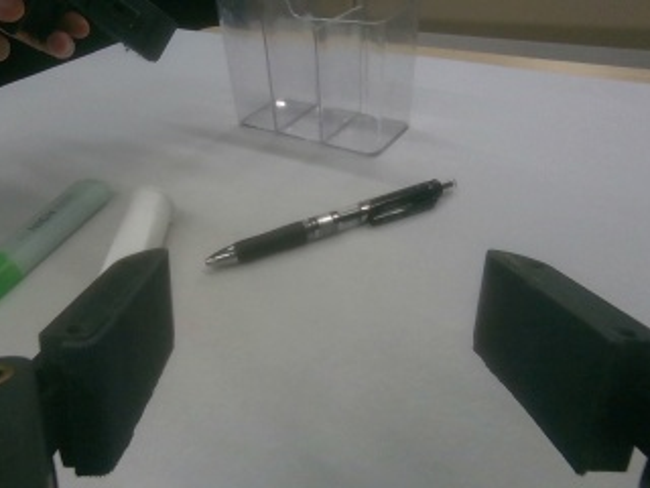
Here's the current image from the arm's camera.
Estimate how far from the lens the green marker at pixel (17, 253) is. Give it in metres. Roughly is fine.
0.22 metres.
Is the camera closer to the pen at pixel (332, 226) than to the surface at (196, 62)?
Yes.
Tell me how much more distant the surface at (563, 29) is than the white tube at pixel (139, 228). Give it in metres. Roughly is fine.
1.29 metres.
What is the distance between the green marker at pixel (17, 253) and the pen at pixel (332, 226), measured point to point? Give it in metres. Roughly is fine.
0.17 metres.
the camera and the surface at (370, 340) more than 0.08 metres apart?
Yes.
Find the distance between the surface at (72, 326) and the camera. Give it in metres. Roughly is fine.
0.06 metres.
Please estimate how far the white tube at pixel (139, 228) lies from the surface at (563, 29). Give it in metres. Roughly is fine.
1.71 metres.
